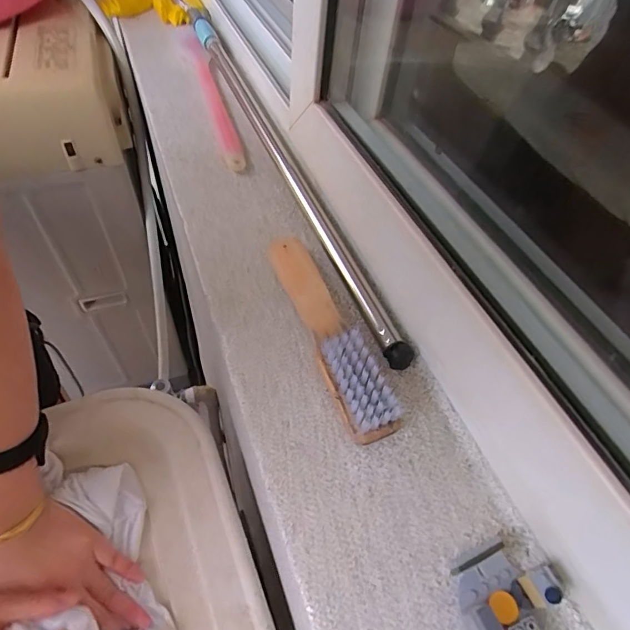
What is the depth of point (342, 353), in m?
0.335
